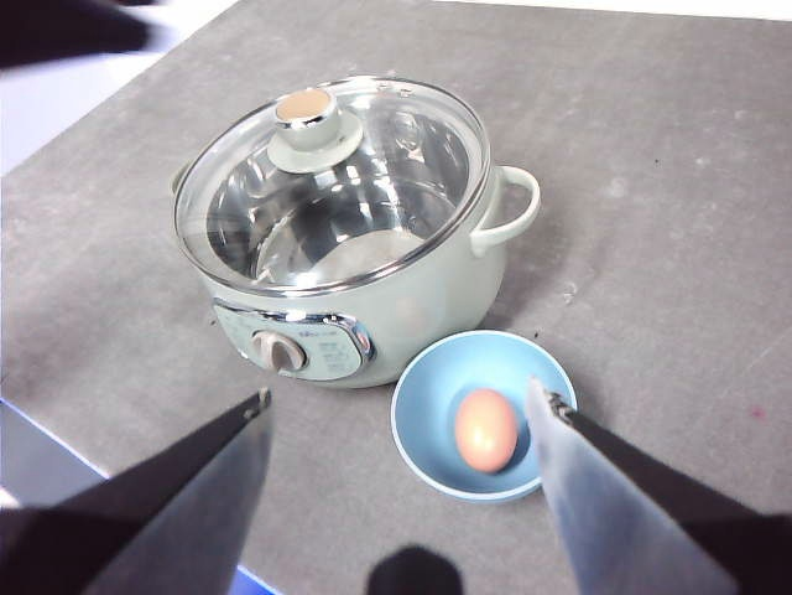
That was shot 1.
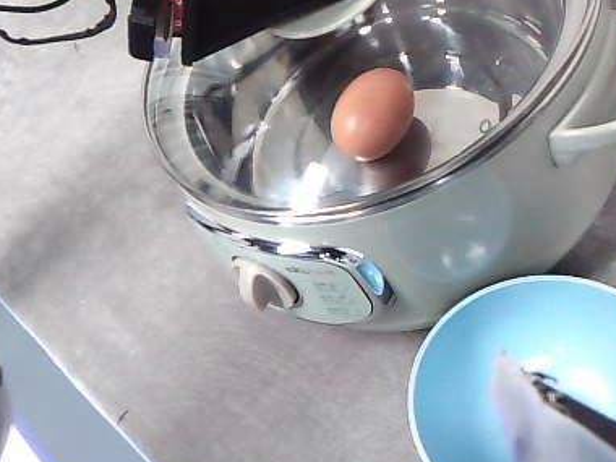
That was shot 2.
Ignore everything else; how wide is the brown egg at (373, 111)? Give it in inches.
1.8 inches

